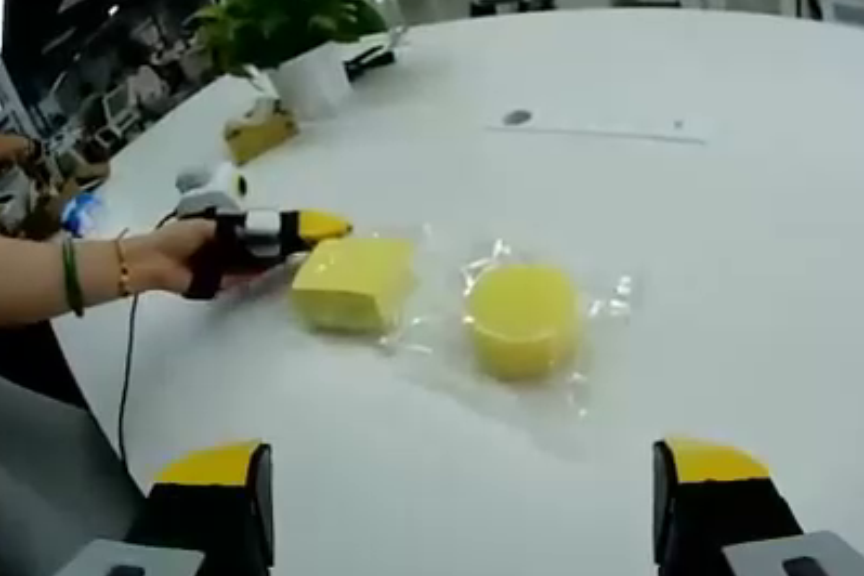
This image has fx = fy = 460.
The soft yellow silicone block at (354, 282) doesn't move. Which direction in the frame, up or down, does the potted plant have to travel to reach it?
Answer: Down.
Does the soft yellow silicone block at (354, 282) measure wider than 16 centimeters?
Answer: No.
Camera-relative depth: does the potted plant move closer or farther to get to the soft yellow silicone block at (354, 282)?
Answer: Closer.
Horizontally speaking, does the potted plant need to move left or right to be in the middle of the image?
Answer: Right.
